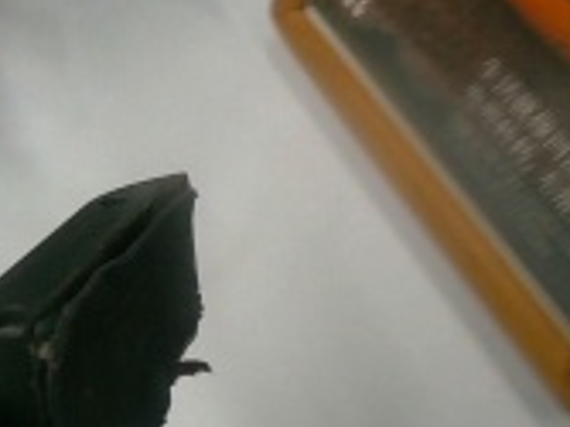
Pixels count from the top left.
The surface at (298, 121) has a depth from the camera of 0.25 m.
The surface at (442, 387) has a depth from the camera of 0.20 m.
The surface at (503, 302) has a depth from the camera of 0.19 m.
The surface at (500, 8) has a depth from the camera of 0.18 m.
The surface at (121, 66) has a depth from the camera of 0.27 m.
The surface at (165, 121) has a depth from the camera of 0.25 m.
